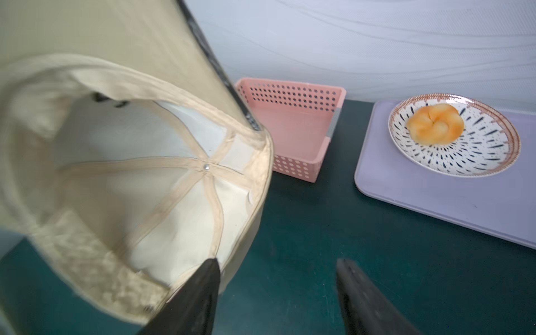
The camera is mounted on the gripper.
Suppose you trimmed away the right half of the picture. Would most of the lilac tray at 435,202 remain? no
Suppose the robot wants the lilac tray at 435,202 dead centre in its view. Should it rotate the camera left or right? right
